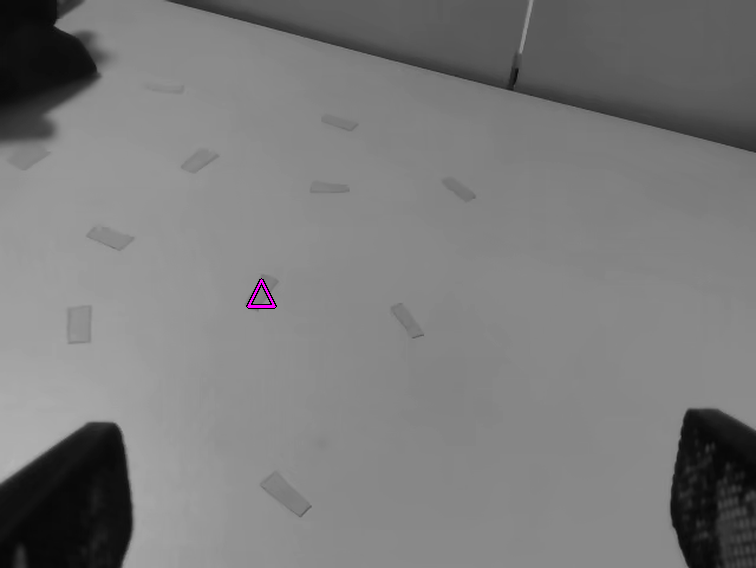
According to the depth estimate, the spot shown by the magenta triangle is 499 millimeters from the camera.
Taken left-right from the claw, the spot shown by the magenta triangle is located 74 millimeters to the left.
